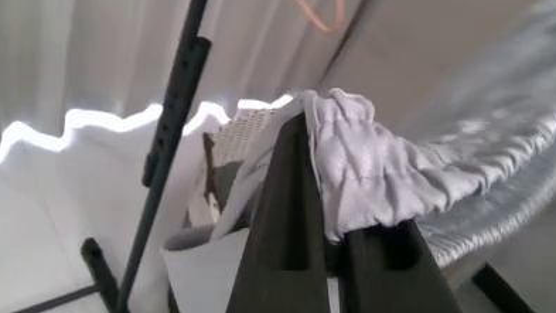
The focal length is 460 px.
Of the spot at <44, 89> and the spot at <396, 10>, the one farther from the camera is the spot at <396, 10>.
The camera sees the spot at <85, 285> at a depth of 1.09 m.
Measured from the camera, the closer of the spot at <413, 92> and the spot at <60, 279> is the spot at <60, 279>.
